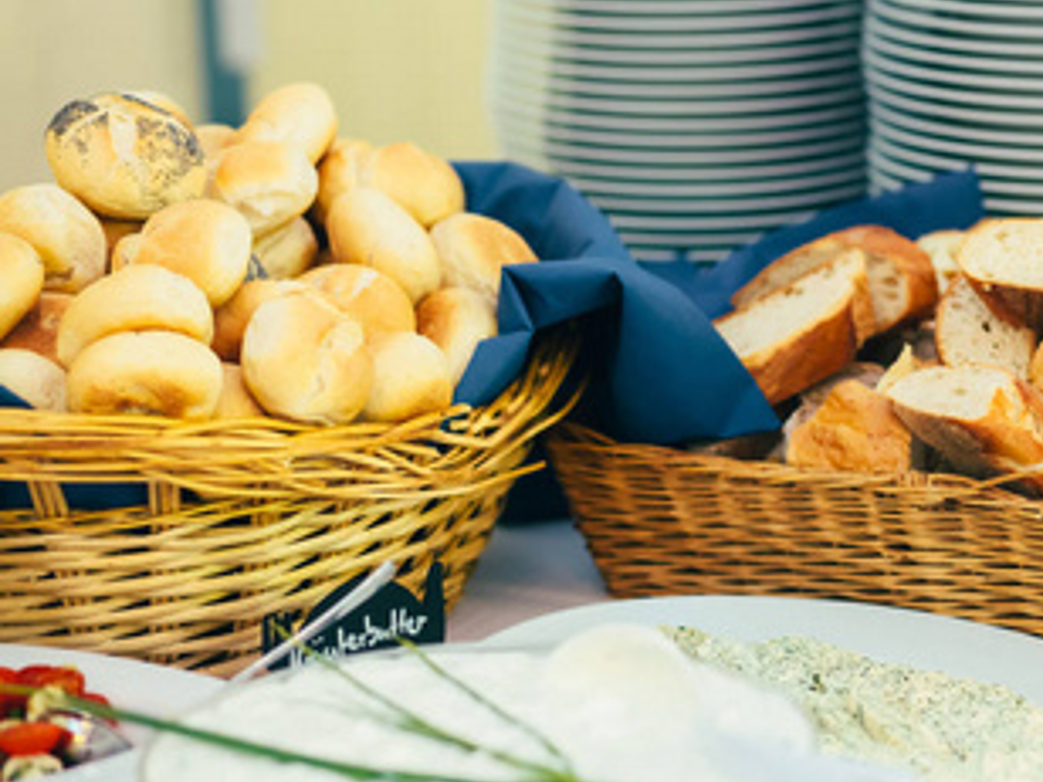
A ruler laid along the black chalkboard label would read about 7.5 cm.
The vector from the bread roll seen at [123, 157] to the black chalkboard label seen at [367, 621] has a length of 23.9 cm.
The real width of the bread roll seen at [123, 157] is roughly 7.1 cm.
